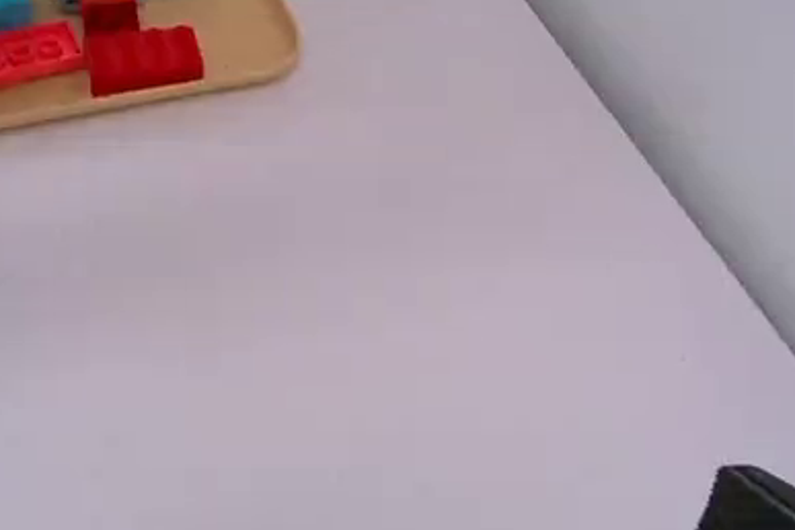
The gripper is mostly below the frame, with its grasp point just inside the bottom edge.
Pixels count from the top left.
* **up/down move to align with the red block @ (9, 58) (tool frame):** down by 4.1 cm
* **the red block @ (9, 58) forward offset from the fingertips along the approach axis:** 37.0 cm
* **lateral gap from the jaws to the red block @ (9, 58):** left by 17.5 cm
